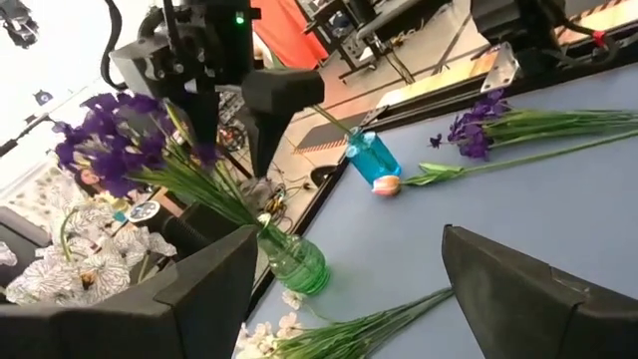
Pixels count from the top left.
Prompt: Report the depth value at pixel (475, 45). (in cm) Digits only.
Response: 278.6

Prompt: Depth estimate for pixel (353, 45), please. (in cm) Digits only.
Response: 449.7

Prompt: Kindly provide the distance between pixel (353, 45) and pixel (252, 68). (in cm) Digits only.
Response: 462.0

